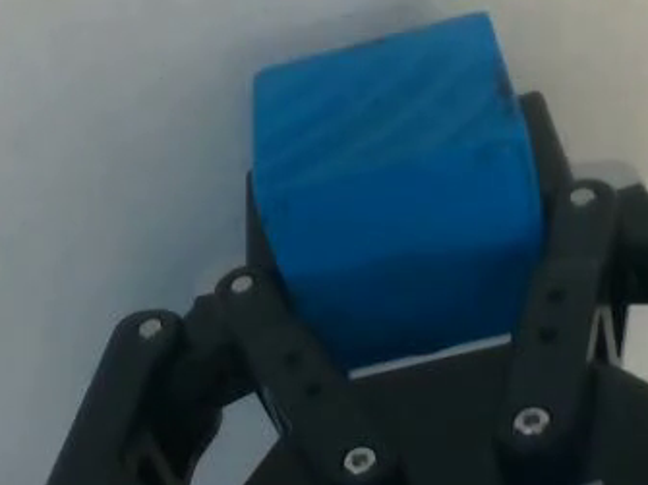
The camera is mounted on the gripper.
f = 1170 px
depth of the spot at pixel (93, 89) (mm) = 289
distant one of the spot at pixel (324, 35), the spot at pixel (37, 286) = spot at pixel (37, 286)
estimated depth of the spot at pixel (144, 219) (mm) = 310
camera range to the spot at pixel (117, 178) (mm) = 303
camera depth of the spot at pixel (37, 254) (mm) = 317
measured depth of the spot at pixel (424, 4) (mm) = 276
